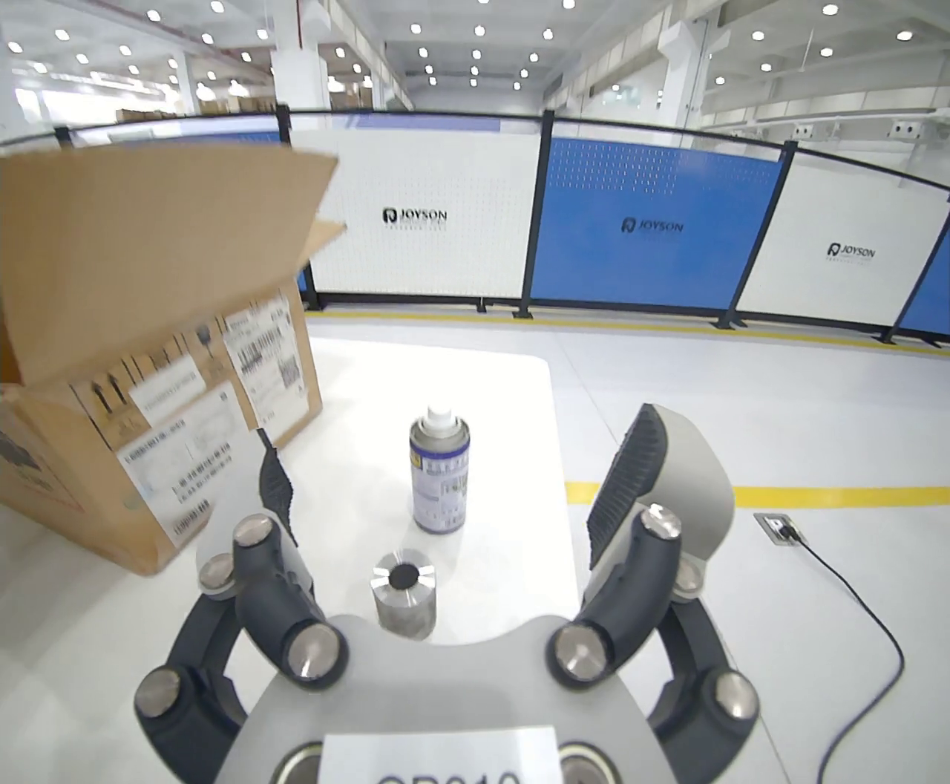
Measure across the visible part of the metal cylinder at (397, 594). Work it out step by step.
True size ≈ 3.4 cm
Endpoints: (373, 595), (436, 594)
Size in pixels = √((436 - 373)² + (595 - 594)²) = 63 px
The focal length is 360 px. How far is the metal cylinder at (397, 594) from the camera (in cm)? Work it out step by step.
Depth = focal length · true size / size in pixels = 360 · 3.4 / 63 = 19.4 cm
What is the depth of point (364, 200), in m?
2.140
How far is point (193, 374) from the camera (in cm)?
26.2
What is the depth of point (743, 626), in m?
0.811
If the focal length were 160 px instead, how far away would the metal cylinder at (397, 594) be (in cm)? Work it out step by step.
Depth = focal length · true size / size in pixels = 160 · 3.4 / 63 = 8.6 cm
